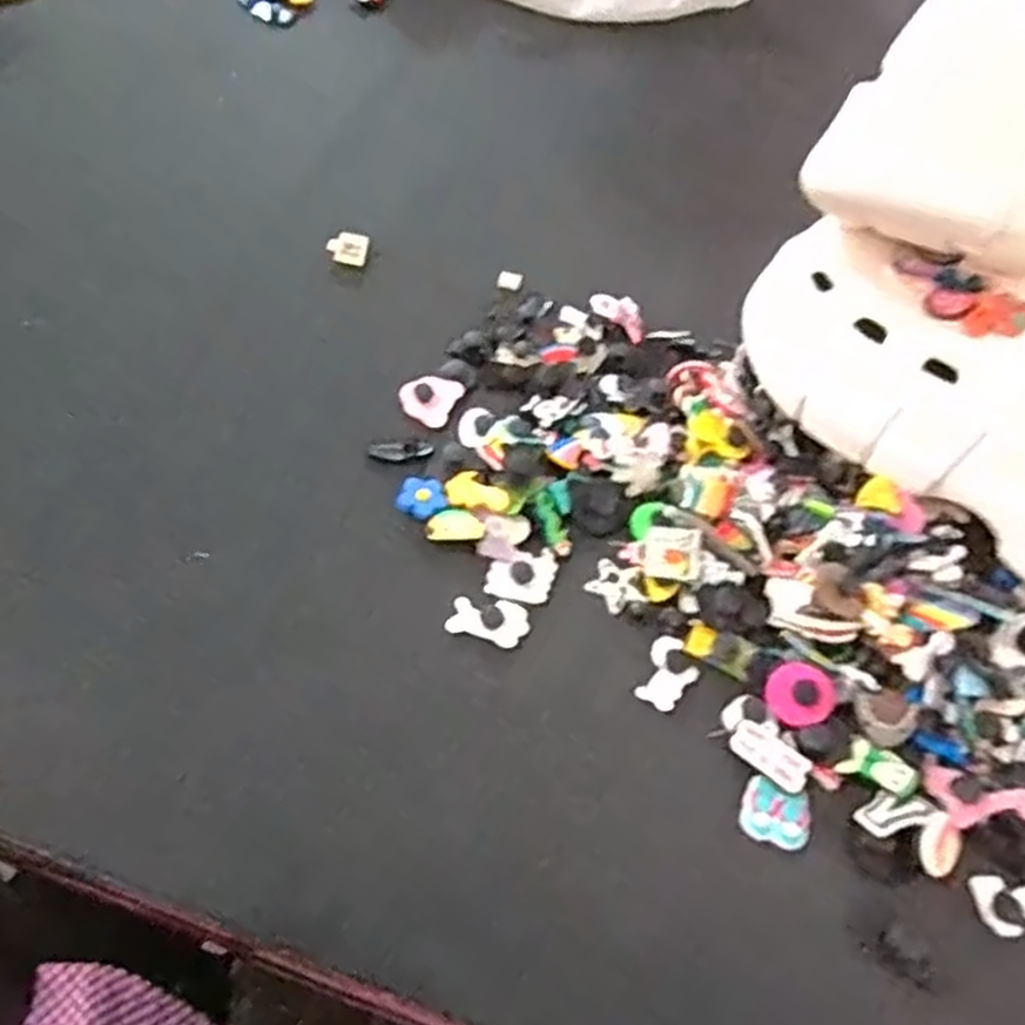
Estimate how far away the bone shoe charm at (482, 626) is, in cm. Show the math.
Edges: (452, 609), (529, 631)
True span ~ 3.6 cm
Apparent span = sqrt((529 - 452)**2 + (631 - 609)**2) = 80 px
Focal length ~ 870 px
Distance from the camera = focal length * true span / apparent span = 870 * 3.6 / 80 = 39.1 cm
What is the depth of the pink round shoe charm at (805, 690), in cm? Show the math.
Edges: (762, 695), (838, 695)
True span ~ 3.2 cm
Apparent span = 838 - 762 = 76 px
Distance from the camera = focal length * true span / apparent span = 870 * 3.2 / 76 = 36.6 cm
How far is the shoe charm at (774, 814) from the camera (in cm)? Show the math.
Edges: (739, 802), (811, 826)
True span ~ 3.0 cm
Apparent span = sqrt((811 - 739)**2 + (826 - 802)**2) = 76 px
Distance from the camera = focal length * true span / apparent span = 870 * 3.0 / 76 = 34.3 cm
